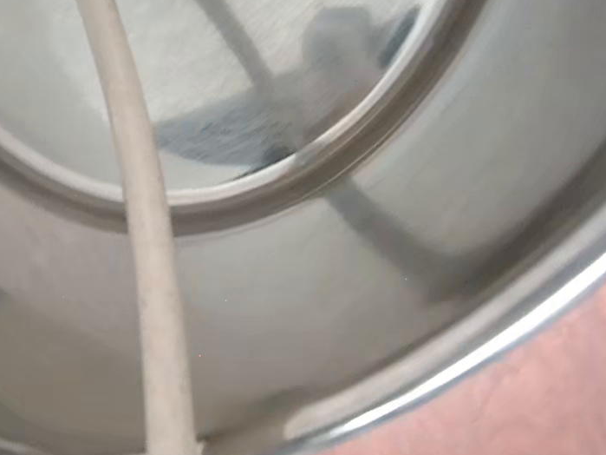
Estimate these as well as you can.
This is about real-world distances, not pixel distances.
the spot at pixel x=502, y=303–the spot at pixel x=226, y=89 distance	16.7 cm.
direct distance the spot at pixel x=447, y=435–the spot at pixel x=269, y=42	18.4 cm.
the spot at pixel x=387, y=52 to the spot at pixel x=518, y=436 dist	17.2 cm.
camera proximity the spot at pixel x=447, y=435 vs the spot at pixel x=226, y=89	The spot at pixel x=226, y=89.
